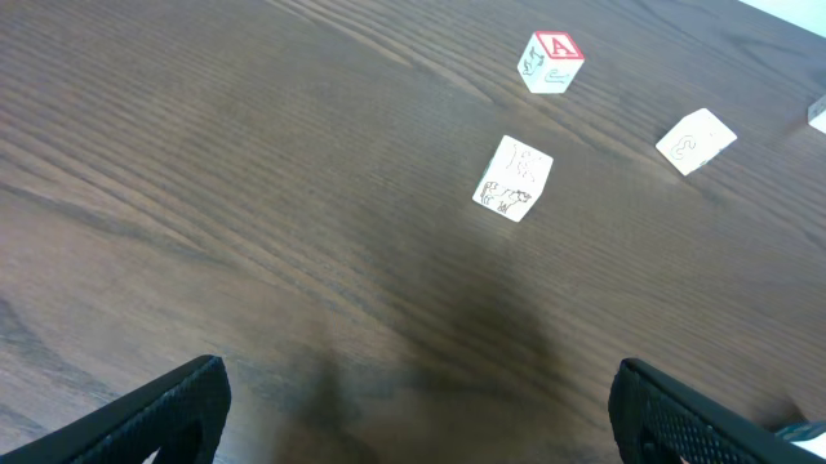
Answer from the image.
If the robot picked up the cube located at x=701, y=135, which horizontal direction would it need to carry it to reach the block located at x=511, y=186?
left
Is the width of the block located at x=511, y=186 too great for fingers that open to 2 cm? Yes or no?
Yes
